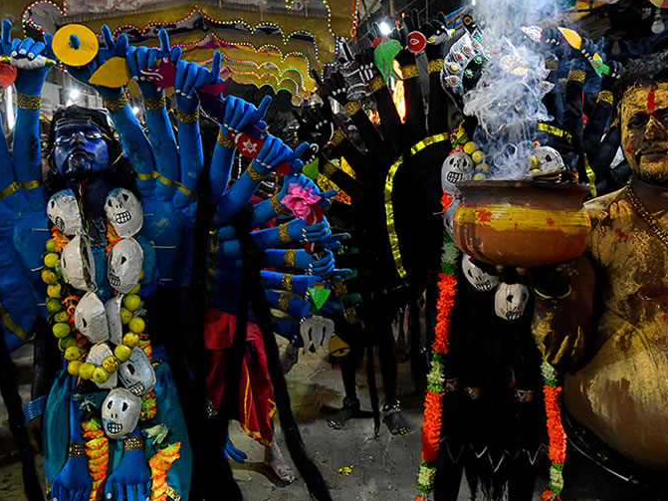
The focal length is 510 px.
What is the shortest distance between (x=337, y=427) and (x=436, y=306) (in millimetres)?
2104

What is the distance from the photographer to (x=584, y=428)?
62.8 inches

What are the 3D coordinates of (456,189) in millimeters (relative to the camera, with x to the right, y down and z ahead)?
(517, -258, 2286)

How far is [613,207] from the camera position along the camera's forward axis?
5.18ft

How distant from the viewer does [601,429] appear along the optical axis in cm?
154

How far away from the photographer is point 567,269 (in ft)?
4.62

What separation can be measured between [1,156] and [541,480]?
3615mm

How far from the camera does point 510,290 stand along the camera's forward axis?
2.19 m

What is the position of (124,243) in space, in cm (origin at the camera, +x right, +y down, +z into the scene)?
(-78, -3, 185)

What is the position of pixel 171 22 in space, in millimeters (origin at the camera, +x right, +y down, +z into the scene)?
(-1506, -2093, 4708)

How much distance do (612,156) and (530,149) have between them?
0.60m

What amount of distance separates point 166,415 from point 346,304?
1300mm

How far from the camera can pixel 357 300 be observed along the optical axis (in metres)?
2.98

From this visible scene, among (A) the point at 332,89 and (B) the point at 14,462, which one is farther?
(B) the point at 14,462

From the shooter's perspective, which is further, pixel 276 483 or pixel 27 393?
pixel 27 393

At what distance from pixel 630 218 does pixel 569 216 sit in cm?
43

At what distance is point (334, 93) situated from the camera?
2875 millimetres

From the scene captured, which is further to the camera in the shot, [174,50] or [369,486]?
[369,486]

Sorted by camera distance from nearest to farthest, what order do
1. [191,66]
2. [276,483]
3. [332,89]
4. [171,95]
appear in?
[191,66] → [171,95] → [332,89] → [276,483]

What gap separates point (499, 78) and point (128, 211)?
5.10ft

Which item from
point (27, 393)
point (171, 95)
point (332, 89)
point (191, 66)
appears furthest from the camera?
point (27, 393)

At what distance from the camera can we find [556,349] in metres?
1.47

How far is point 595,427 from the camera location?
5.11ft
